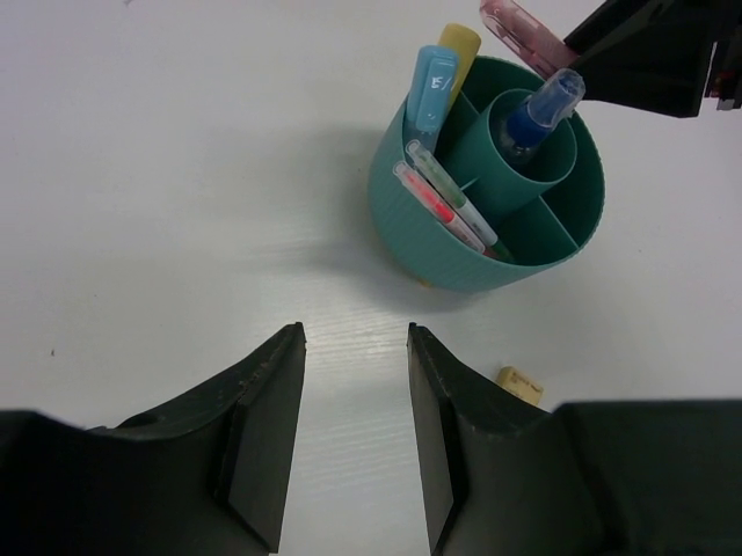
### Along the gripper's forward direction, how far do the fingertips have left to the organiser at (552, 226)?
128 mm

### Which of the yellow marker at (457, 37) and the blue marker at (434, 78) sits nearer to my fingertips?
the blue marker

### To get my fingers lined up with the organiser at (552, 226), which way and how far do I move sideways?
right by 120 mm

